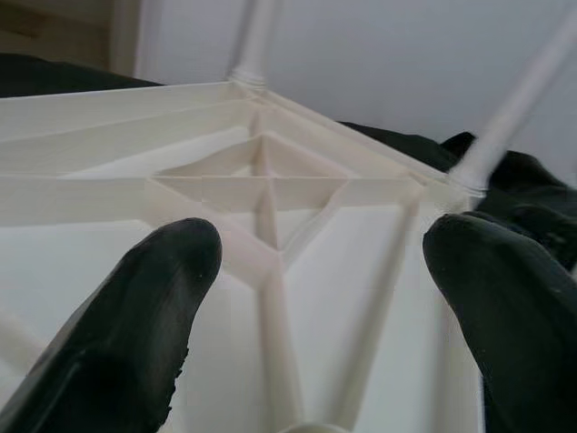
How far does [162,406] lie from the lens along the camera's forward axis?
7.0 centimetres

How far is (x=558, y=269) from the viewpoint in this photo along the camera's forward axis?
0.067 m

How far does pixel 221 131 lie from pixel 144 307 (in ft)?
0.963

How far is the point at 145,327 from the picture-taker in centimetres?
6.3

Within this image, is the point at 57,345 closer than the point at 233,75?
Yes

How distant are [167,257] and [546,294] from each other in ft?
0.231

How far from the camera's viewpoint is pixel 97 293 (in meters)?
0.067

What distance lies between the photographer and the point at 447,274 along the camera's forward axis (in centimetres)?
9.1

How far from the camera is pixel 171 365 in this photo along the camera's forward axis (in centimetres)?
7.2

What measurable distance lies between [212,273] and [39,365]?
45mm

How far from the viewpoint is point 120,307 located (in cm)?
6.4

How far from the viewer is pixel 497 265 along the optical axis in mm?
74

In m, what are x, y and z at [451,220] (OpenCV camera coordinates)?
(0.042, 0.001, 0.095)

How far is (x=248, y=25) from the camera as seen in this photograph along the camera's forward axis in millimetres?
434

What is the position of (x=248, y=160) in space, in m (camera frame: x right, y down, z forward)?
(-0.034, -0.047, 0.317)

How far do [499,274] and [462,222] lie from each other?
0.021 meters

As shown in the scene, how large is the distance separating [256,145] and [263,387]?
0.777 feet

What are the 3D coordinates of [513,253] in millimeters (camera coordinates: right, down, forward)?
(45, 7, 72)
